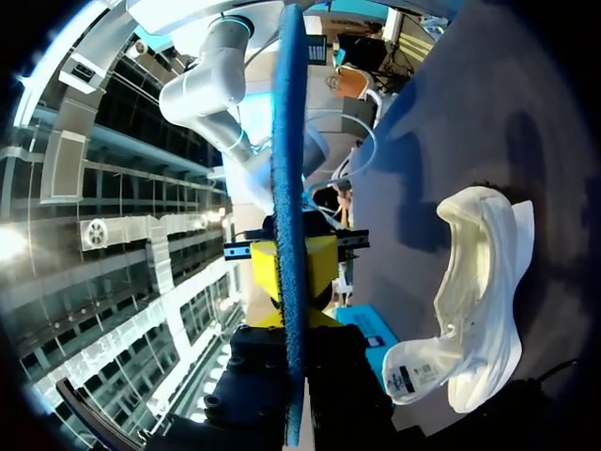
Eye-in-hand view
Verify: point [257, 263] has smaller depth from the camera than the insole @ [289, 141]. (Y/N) N
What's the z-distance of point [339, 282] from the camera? 172 centimeters
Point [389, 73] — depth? 137 centimeters
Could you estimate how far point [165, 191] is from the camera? 476 centimeters
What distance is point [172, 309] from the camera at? 392 centimeters
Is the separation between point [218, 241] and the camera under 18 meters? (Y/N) Y
